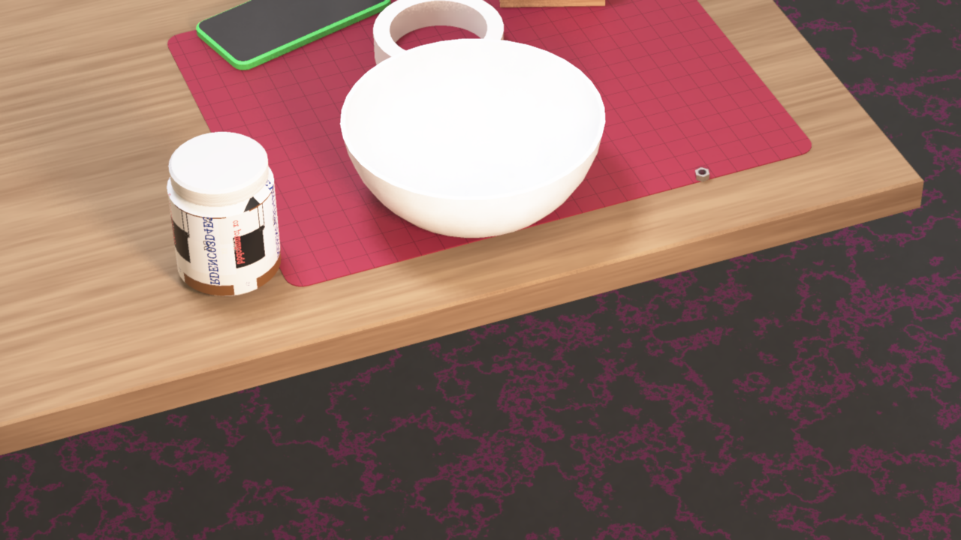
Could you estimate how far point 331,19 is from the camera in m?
1.916

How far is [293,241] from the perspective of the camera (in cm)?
172.5

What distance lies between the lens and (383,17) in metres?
1.889

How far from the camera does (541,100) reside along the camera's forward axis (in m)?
1.779

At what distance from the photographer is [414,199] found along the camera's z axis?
1.653 meters

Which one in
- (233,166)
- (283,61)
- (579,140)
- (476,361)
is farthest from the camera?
(476,361)

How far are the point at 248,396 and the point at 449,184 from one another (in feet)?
3.397

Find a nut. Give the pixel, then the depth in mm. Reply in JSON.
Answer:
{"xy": [702, 174], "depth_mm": 1774}

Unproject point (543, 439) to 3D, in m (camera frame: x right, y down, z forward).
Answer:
(0.070, 0.188, 2.691)

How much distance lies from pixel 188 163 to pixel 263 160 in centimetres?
5.0

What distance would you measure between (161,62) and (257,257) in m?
0.292

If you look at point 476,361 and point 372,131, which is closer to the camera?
point 372,131

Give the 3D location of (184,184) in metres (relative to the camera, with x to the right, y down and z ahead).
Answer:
(-0.198, -0.057, 1.624)

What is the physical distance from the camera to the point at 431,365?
109.61 inches

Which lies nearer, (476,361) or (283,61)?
(283,61)

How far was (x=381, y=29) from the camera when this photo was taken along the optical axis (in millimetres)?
1877

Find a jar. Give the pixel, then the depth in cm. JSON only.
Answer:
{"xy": [224, 214], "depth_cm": 162.8}

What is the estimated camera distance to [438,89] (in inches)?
70.44
